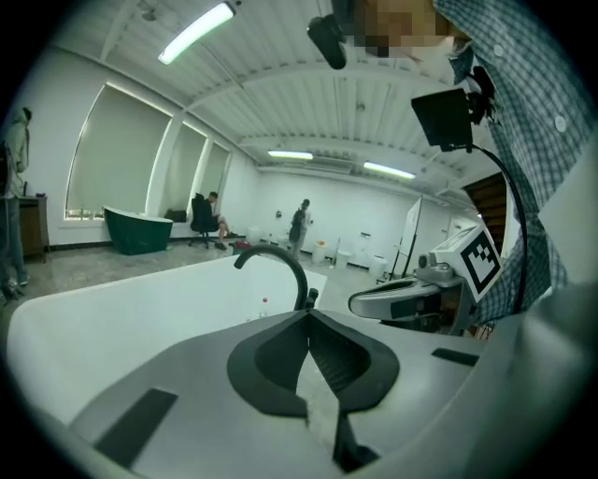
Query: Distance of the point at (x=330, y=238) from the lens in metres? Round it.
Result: 4.3 meters
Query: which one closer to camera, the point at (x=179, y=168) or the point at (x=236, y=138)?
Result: The point at (x=179, y=168)
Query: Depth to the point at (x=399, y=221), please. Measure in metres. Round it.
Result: 3.7 meters
